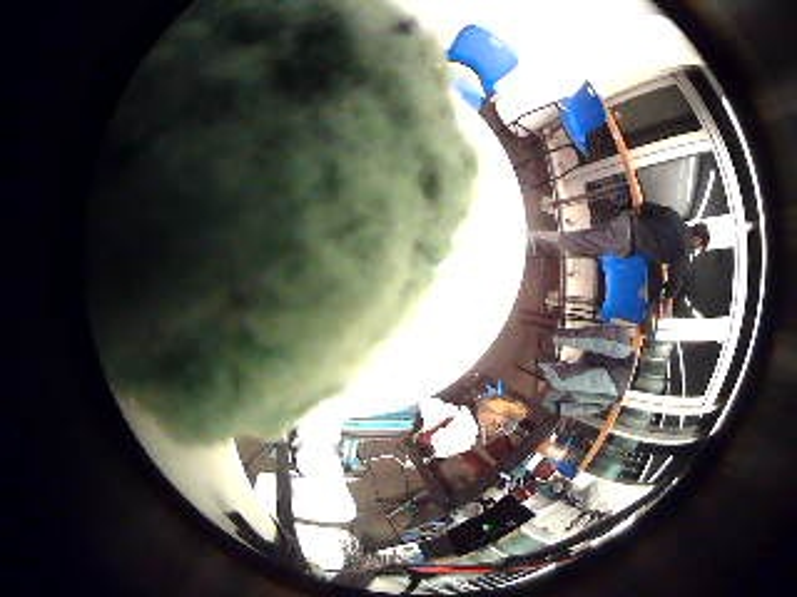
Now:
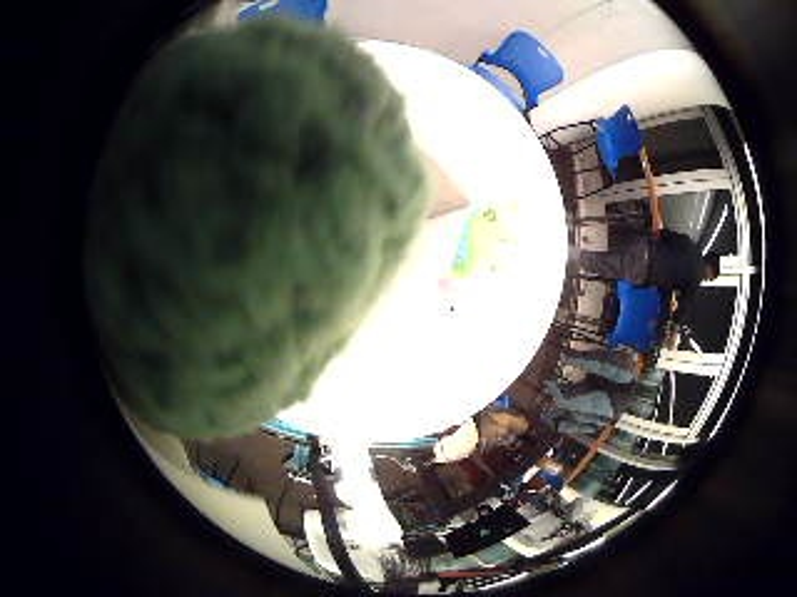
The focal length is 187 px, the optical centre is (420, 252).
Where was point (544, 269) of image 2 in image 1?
[497, 238]
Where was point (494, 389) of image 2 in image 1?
[460, 361]
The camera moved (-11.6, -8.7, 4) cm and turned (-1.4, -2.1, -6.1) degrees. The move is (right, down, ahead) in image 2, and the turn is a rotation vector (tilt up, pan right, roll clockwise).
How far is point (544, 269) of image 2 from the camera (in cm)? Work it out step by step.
In image 1: (497, 238)
Lens distortion: too large to triangulate
Depth ≈ 51.5 cm
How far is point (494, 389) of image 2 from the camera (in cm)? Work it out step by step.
In image 1: (460, 361)
Lens distortion: too large to triangulate
Depth ≈ 44.2 cm
